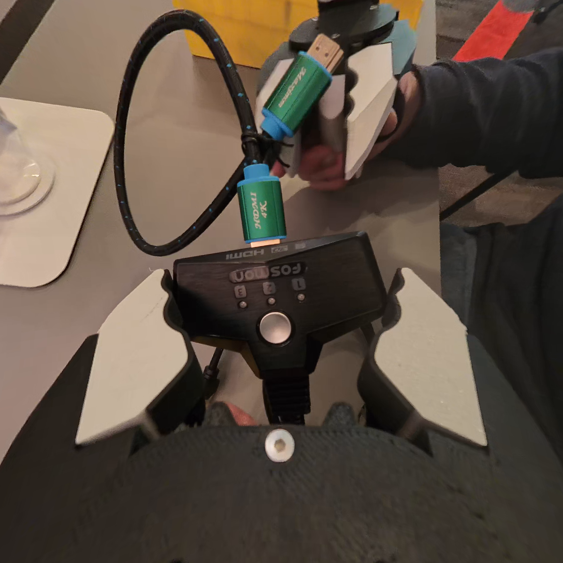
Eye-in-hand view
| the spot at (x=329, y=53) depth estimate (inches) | 4.5 |
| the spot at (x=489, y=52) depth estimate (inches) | 37.5 |
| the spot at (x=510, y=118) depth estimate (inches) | 9.9 |
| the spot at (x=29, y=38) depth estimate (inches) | 12.7 |
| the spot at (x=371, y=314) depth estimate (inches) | 4.1 |
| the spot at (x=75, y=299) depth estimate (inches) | 9.5 |
